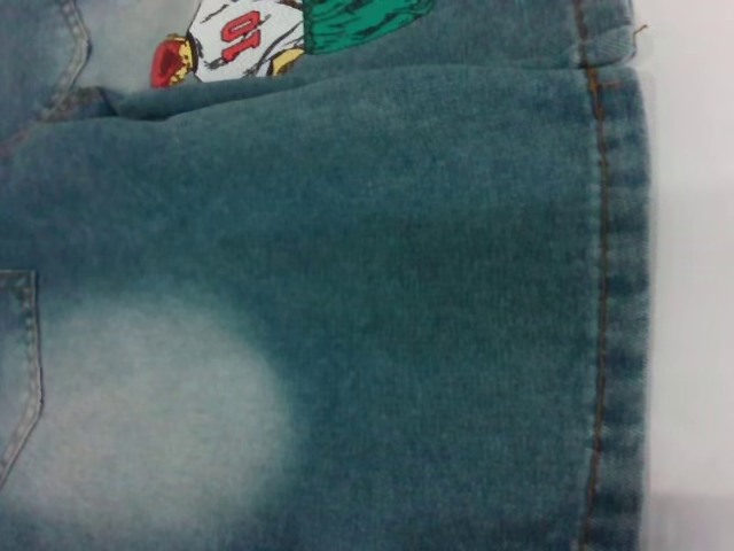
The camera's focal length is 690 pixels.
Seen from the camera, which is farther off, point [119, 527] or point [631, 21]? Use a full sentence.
Of point [119, 527] and point [631, 21], the one sitting further away is point [119, 527].
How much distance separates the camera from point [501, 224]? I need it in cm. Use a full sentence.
The camera is separated from point [501, 224] by 22.1 cm.
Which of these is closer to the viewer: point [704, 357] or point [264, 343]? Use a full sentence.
Point [704, 357] and point [264, 343] differ in depth, and the closer of them is point [704, 357].
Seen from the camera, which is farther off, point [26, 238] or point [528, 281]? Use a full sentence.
Between point [26, 238] and point [528, 281], the greater distance from the camera belongs to point [26, 238].
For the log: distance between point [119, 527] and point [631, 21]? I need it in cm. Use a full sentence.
A straight line from point [119, 527] to point [631, 21] would be 25.0 cm long.
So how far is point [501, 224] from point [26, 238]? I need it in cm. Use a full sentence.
A straight line from point [501, 224] to point [26, 238] would be 20.6 cm long.
